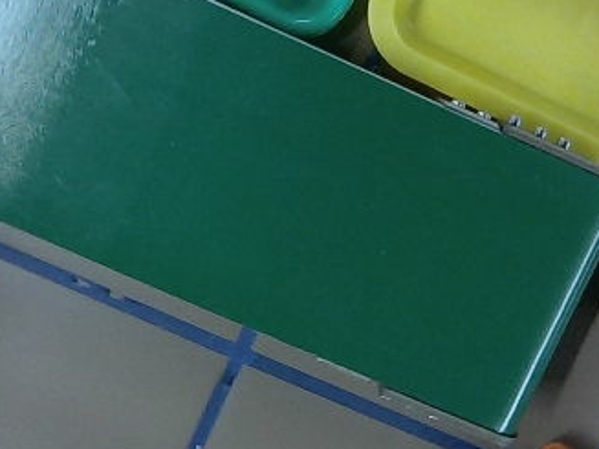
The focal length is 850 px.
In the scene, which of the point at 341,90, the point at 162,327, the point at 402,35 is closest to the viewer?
the point at 341,90

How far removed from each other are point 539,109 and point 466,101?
43mm

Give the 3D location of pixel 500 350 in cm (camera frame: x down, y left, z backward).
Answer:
(6.7, -10.8, -45.7)

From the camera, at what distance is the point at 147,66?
431 millimetres

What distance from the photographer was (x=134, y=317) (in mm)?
535

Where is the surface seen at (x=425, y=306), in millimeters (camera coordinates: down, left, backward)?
(43, -67, -452)

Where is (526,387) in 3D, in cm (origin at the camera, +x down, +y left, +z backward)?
(8.8, -12.2, -46.1)

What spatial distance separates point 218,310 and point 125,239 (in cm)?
6.1

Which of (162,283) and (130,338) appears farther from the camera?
(130,338)

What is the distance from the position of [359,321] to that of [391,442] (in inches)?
5.05

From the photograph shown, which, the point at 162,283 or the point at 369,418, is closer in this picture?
the point at 162,283

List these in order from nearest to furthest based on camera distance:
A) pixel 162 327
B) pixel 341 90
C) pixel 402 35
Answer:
pixel 341 90 < pixel 402 35 < pixel 162 327

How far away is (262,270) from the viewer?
45.0cm

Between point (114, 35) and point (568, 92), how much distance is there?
0.262m

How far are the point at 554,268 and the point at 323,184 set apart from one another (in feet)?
0.425

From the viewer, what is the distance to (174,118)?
43.5 centimetres

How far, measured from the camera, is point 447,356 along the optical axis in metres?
0.457

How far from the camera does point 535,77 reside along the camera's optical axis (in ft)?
1.621

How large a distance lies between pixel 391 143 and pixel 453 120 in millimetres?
34

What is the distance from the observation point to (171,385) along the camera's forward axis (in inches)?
21.40

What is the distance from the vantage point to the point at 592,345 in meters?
0.529

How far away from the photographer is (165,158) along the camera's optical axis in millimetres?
440

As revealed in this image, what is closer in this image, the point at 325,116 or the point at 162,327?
the point at 325,116
